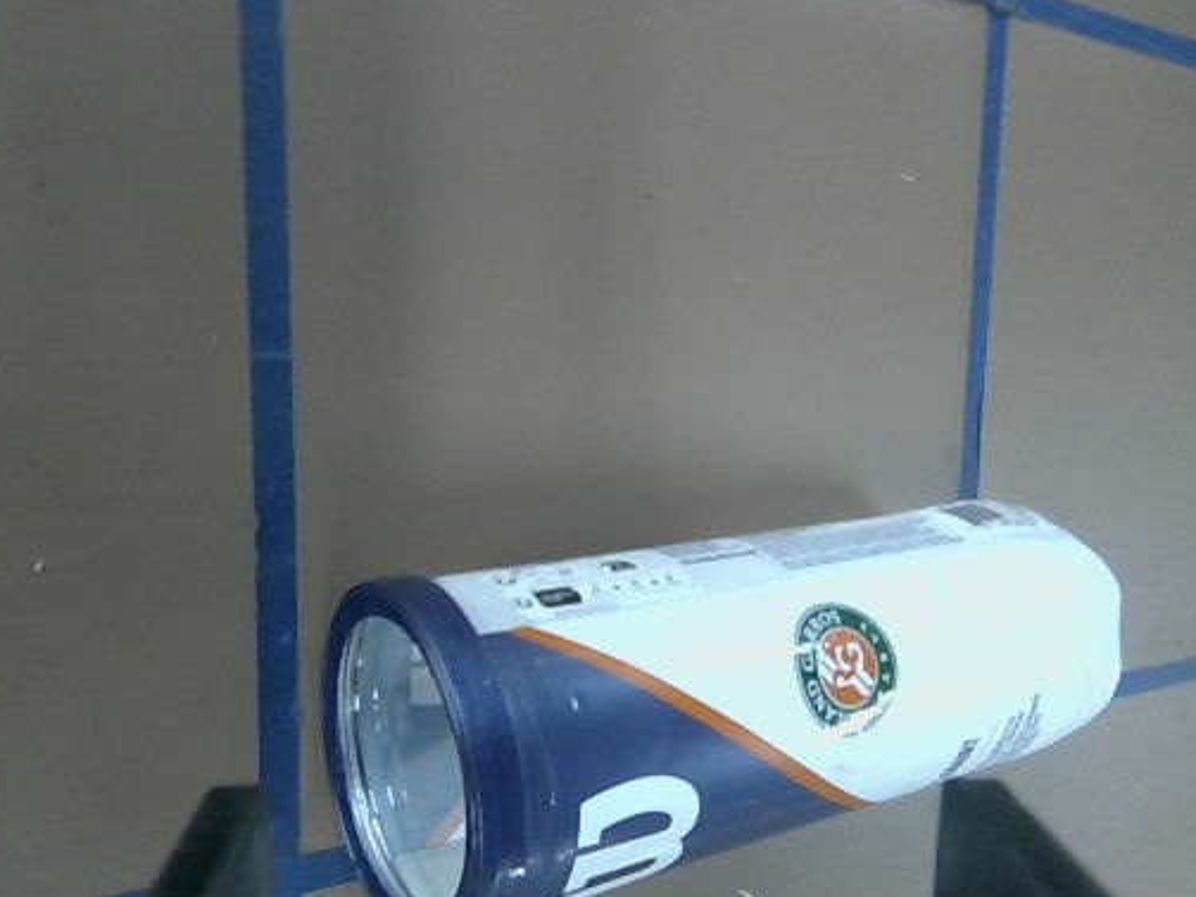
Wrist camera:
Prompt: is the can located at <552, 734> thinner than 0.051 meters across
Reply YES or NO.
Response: NO

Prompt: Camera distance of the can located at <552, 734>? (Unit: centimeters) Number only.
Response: 20.8

